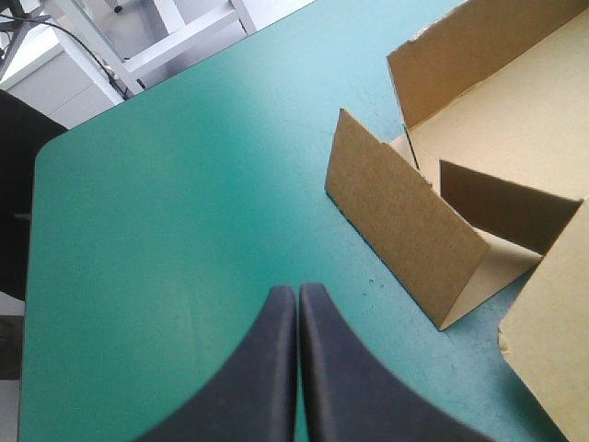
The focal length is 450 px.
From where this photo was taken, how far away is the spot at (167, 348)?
The distance from the camera to the spot at (167, 348) is 0.434m.
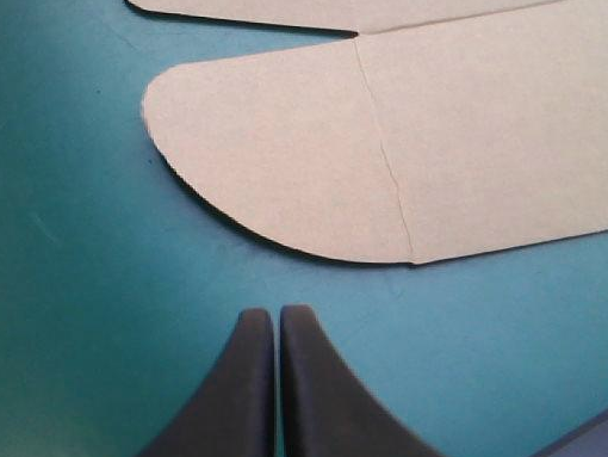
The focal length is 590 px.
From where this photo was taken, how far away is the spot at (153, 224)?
The distance from the camera to the spot at (153, 224) is 0.221m.
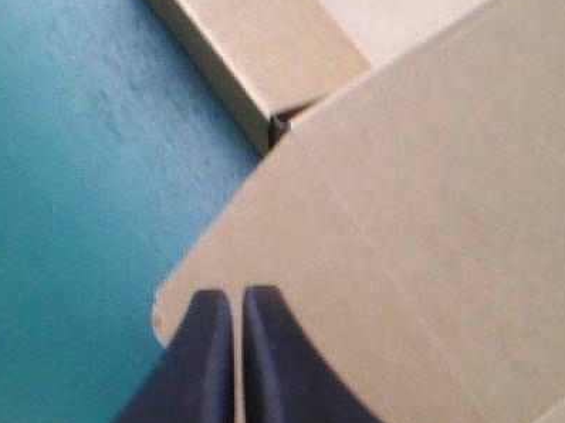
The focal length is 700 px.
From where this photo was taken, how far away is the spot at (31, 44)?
The distance from the camera to the spot at (31, 44) is 0.406m.
